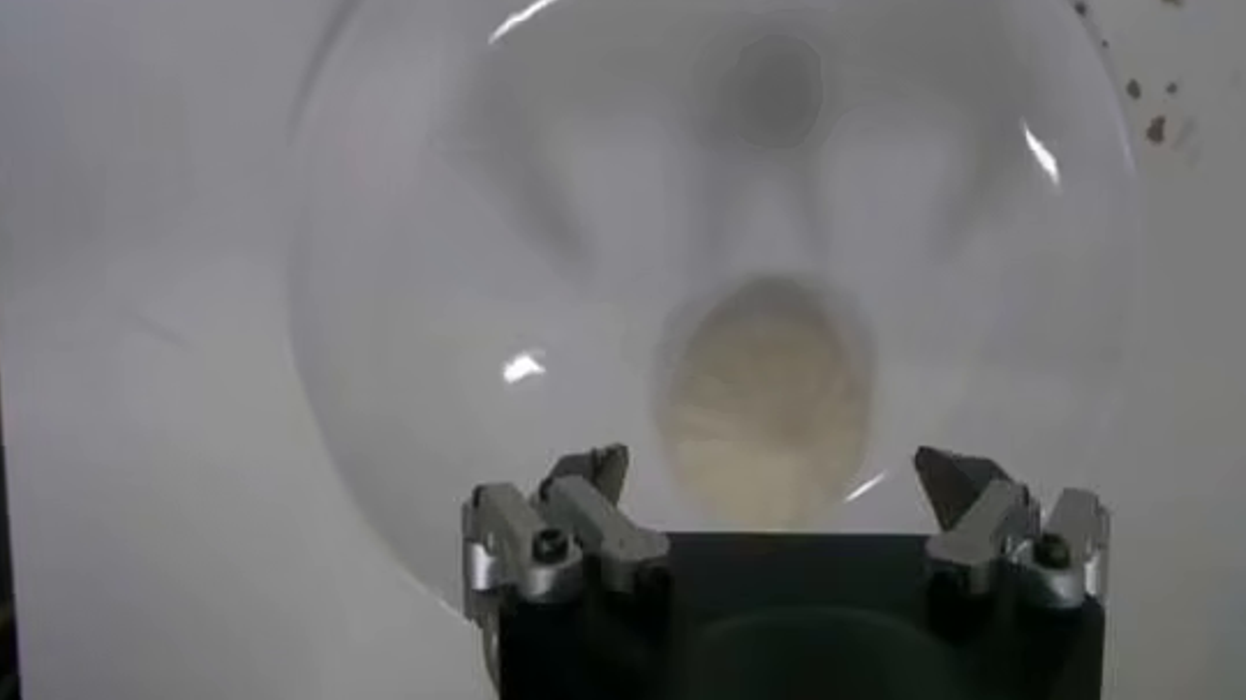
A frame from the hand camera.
<question>How broad is the baozi, in inches?</question>
<answer>3.4 inches</answer>
<question>The plate is how far from the camera, in inches?</question>
<answer>10.7 inches</answer>
